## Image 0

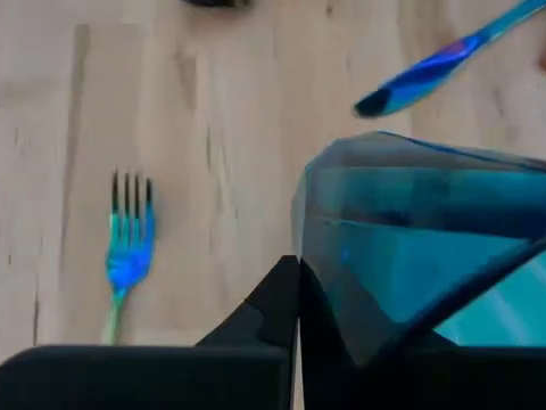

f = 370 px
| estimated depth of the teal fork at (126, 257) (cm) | 21.0 |
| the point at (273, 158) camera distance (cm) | 23.2 |
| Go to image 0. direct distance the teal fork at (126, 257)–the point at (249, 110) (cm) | 11.7 |
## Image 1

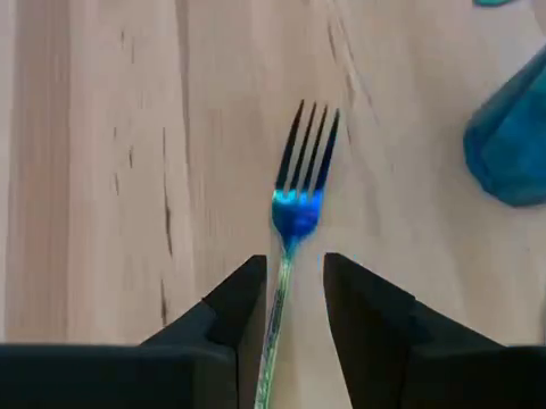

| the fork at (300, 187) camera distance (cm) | 18.9 |
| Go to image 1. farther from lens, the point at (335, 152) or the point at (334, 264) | point at (335, 152) |
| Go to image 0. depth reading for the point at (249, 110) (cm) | 23.8 |
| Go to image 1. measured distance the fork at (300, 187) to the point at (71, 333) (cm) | 12.7 |
